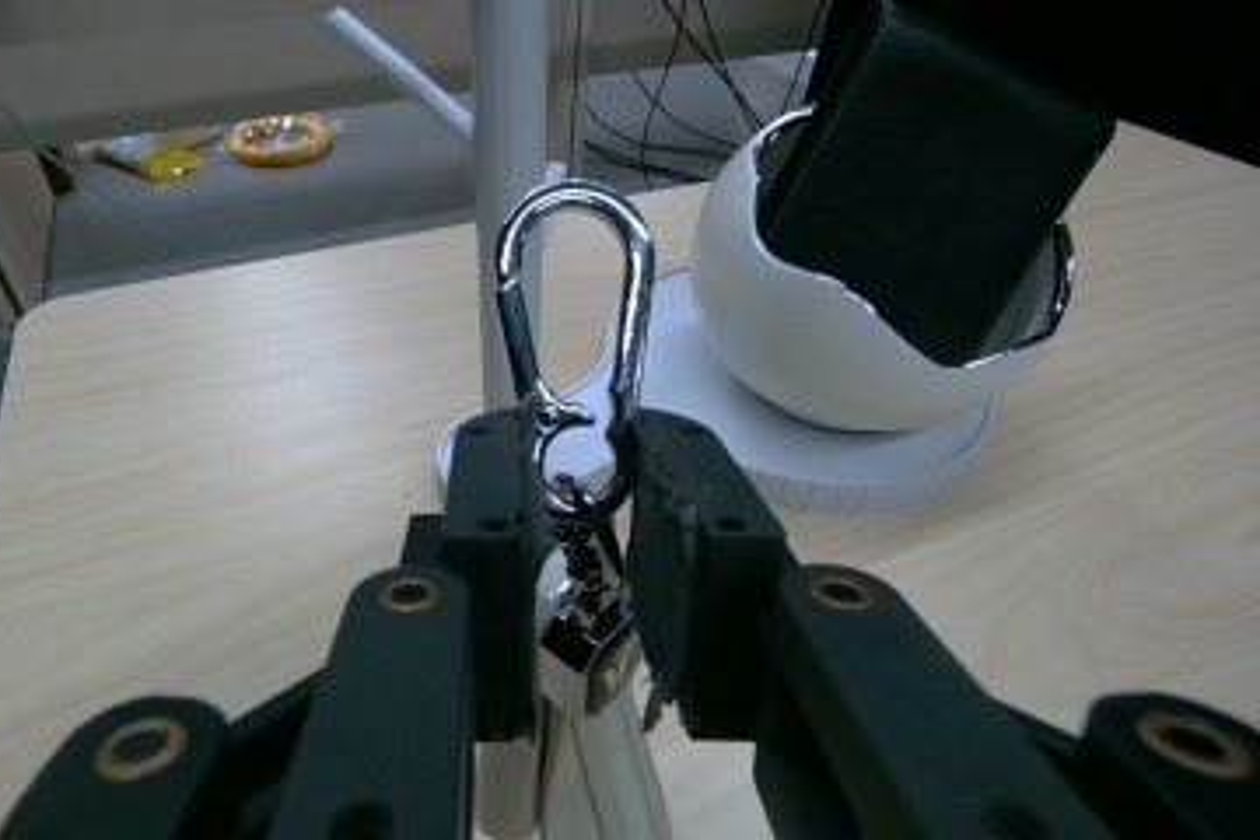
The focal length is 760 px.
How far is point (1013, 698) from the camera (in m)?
0.236
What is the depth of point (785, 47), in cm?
172.3
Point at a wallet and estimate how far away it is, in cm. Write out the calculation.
Position in the image: (911, 201)
Edges: (806, 119), (1042, 249)
Apparent size = sqrt((1042 - 806)^2 + (249 - 119)^2) = 269 px
Actual size: about 9.9 cm
Depth = focal length * actual size / apparent size = 760 * 9.9 / 269 = 28.0 cm
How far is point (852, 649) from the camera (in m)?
0.062
